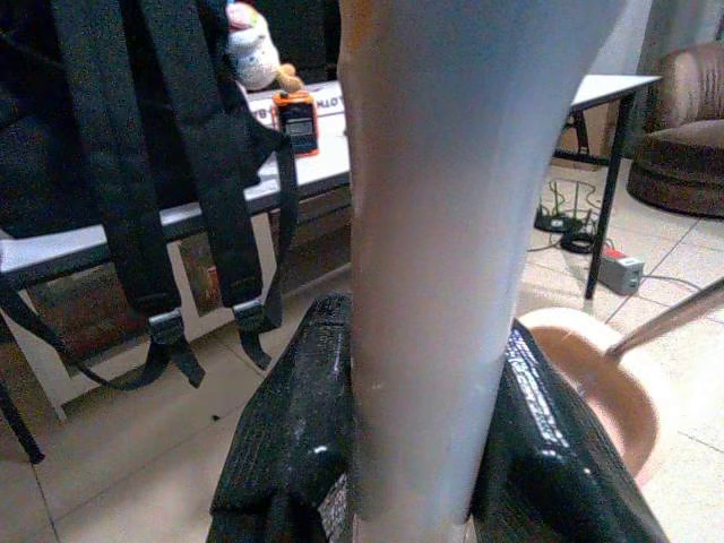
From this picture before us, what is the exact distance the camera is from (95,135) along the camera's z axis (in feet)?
1.108

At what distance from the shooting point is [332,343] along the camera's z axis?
0.230 feet

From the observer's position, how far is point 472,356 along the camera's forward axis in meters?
0.058

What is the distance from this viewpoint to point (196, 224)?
1.514ft

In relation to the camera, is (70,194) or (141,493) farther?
(141,493)

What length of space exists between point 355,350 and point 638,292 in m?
1.527

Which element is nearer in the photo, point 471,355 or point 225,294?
point 471,355

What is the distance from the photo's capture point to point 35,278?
0.400 meters

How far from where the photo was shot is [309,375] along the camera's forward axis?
6.4 centimetres

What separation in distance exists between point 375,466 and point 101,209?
1.205 feet

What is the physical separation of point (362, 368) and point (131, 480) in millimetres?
1063

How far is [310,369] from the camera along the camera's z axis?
6.5 cm

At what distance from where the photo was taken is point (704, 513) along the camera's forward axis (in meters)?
0.808

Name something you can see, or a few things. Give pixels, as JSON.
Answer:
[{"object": "broom handle", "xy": [453, 225]}]

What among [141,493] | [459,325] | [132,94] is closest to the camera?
[459,325]

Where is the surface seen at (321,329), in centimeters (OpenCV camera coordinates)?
(-0.7, 0.9, 7.3)

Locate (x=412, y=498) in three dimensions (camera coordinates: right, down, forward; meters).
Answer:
(0.007, 0.034, 0.068)

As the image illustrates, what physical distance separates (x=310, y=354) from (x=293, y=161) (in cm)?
49.9
